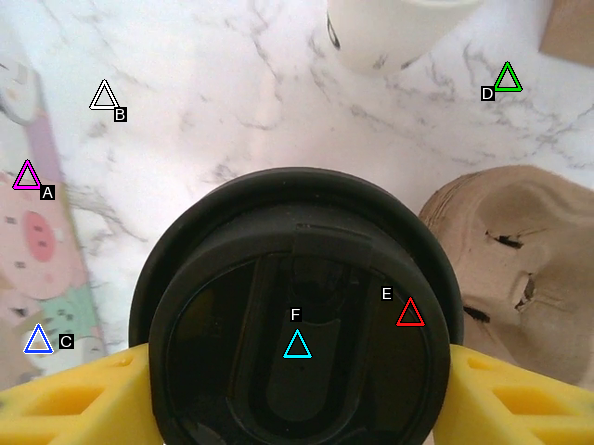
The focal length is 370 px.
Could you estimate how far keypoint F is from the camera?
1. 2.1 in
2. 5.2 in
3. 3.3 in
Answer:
3
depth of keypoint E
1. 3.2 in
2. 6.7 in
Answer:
1
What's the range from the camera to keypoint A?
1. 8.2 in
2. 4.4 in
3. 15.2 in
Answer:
1
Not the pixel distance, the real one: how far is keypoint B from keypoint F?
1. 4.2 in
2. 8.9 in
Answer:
2
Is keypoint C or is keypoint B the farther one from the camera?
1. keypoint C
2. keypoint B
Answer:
2
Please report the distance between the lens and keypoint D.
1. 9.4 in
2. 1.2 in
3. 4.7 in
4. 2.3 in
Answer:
1
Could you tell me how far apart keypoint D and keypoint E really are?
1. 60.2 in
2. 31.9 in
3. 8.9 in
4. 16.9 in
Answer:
3
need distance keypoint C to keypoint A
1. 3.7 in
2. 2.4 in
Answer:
1
